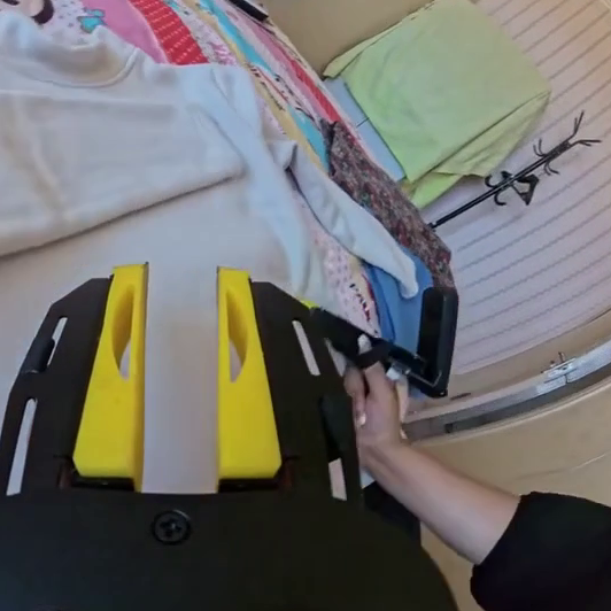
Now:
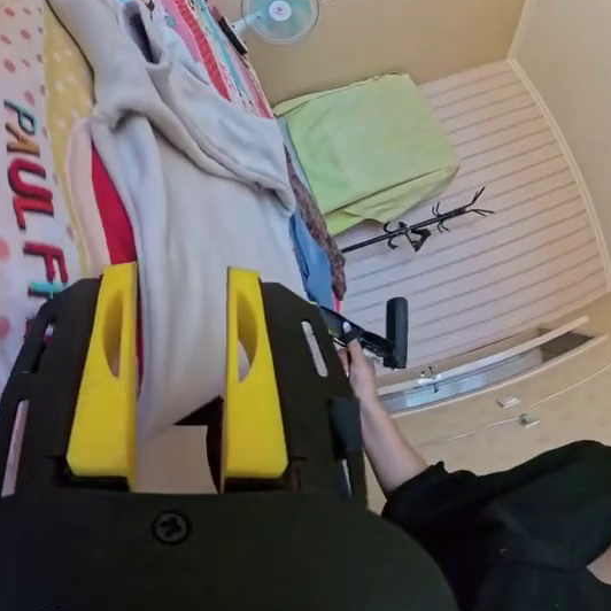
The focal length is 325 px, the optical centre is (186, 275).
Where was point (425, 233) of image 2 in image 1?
[533, 180]
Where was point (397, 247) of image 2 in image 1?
[506, 203]
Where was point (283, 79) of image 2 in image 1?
[326, 33]
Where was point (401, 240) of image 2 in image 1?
[508, 194]
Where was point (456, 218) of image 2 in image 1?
[562, 155]
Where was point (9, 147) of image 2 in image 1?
out of view
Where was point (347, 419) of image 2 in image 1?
on the gripper
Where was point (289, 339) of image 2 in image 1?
on the gripper
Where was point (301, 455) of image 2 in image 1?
on the gripper
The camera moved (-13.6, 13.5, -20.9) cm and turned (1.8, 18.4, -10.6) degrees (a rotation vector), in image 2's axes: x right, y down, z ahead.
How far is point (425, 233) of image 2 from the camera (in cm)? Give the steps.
Match in image 1: (533, 180)
Lens distortion: too large to triangulate
Depth ≈ 194.1 cm
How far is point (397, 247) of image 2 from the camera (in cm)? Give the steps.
Match in image 1: (506, 203)
Lens distortion: too large to triangulate
Depth ≈ 207.7 cm
